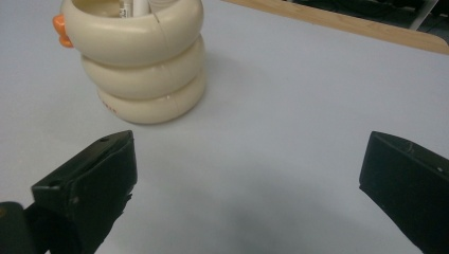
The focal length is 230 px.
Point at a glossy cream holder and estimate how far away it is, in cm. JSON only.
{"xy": [142, 50], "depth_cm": 14.8}
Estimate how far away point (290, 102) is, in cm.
23.9
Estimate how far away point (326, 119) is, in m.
0.227
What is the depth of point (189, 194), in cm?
17.6
